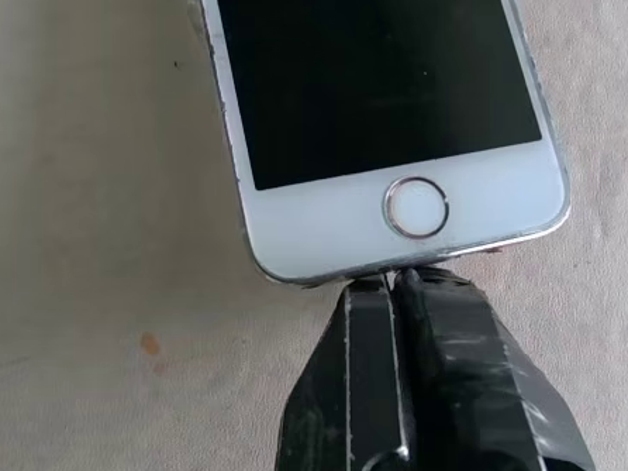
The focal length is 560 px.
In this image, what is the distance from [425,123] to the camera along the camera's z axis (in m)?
0.095

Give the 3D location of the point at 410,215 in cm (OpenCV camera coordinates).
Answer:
(1.6, -0.3, 9.2)

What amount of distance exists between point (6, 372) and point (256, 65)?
0.234ft

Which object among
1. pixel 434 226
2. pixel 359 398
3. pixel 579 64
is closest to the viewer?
pixel 359 398

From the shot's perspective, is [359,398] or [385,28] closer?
[359,398]

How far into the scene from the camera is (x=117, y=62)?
0.362 feet

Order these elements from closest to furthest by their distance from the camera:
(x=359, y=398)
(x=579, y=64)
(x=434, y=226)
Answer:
(x=359, y=398)
(x=434, y=226)
(x=579, y=64)

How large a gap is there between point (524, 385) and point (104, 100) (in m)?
0.091

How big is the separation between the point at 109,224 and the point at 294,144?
0.135 feet

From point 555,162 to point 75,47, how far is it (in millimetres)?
94

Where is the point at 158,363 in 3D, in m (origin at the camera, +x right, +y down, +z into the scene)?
(-0.029, 0.024, 0.104)

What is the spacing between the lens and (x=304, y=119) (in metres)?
0.092

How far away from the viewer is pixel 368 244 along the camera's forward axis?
91 mm

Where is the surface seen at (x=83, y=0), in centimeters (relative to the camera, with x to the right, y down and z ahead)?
(-4.6, -4.7, 11.2)

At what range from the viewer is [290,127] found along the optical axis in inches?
3.61

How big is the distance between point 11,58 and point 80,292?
48 millimetres

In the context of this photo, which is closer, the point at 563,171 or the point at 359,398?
the point at 359,398

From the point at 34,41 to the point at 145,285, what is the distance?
5.3 centimetres

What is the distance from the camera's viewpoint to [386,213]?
0.092 meters

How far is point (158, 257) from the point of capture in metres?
0.106

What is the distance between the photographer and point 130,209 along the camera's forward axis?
0.107 m

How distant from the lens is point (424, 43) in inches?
3.87
